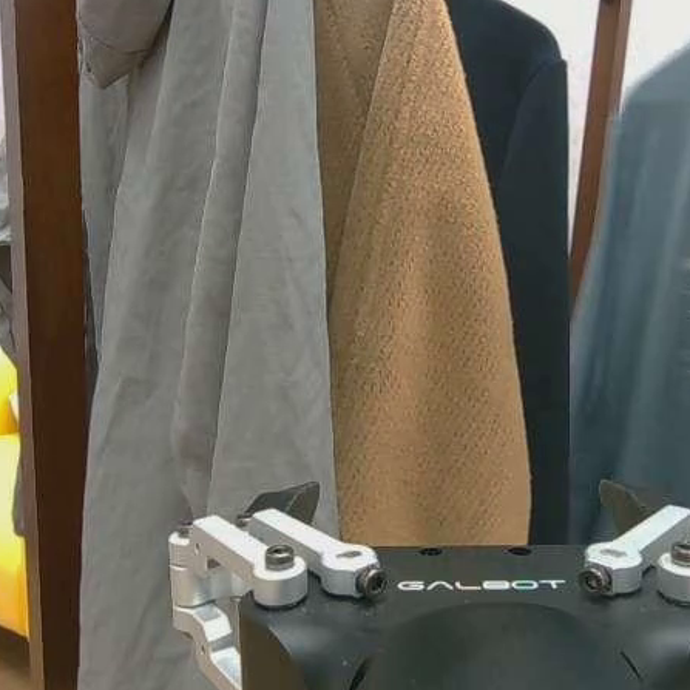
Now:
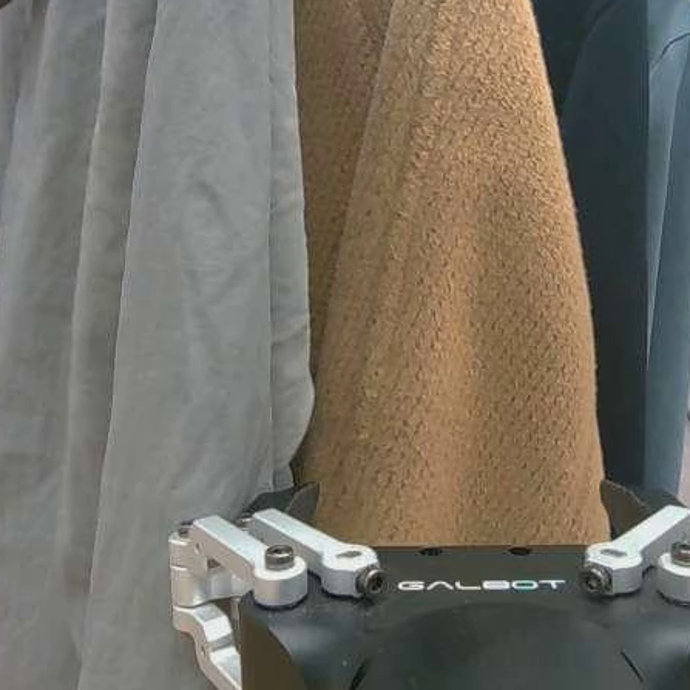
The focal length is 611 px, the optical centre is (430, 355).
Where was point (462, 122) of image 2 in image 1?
[417, 162]
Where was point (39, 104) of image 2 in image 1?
[149, 151]
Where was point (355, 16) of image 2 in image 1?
[351, 92]
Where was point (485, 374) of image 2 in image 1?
[434, 320]
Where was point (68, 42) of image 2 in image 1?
[171, 113]
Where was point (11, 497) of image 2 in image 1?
[126, 408]
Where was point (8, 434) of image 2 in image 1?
[123, 366]
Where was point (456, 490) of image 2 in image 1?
[417, 394]
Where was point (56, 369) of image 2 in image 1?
[158, 322]
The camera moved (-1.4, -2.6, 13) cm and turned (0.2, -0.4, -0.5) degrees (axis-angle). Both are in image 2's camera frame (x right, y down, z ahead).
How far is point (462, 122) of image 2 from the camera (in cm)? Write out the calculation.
Same point in image 1: (417, 162)
Lens distortion: small
With the camera's turn undone = (417, 162) rotated by (-0.2, 0.4, 0.5) degrees = (423, 164)
Shift in y = 164 - 122 = 42 px
Pixels from centre = 164 - 355 = -191 px
Depth = (focal length · move down - pixels from centre · move ahead) / shift = (611 · (-2.6) - (-191) · 13) / 42 = (-1588.6 - (-2483)) / 42 = 894.4 / 42 = 21.3 cm
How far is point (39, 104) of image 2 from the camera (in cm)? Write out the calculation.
Same point in image 1: (149, 151)
Lens distortion: small
With the camera's turn undone = (149, 151) rotated by (-0.2, 0.4, 0.5) degrees = (156, 152)
Shift in x = 156 - 39 = 117 px
Pixels from centre = 156 - 430 = -274 px
Depth = (focal length · move right - pixels from centre · move ahead) / shift = (611 · (-1.4) - (-274) · 13) / 117 = (-855.4 - (-3562)) / 117 = 2706.6 / 117 = 23.1 cm
